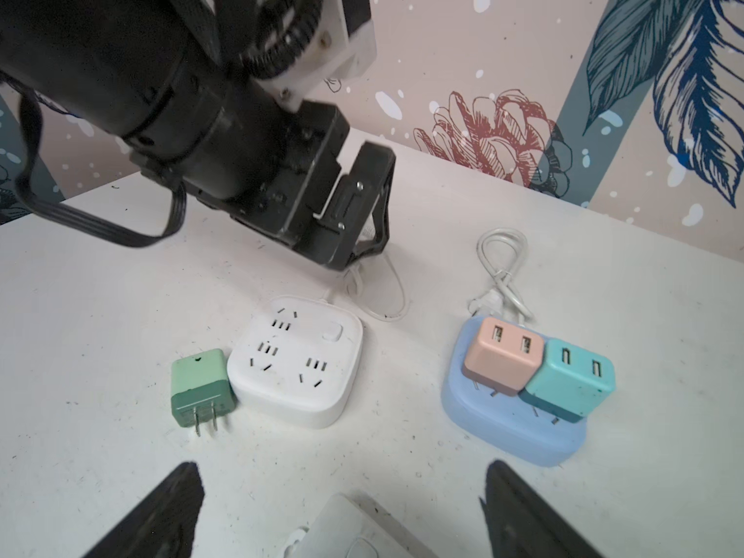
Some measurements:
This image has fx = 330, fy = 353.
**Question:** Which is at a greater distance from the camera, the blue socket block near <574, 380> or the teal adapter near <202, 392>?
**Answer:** the teal adapter

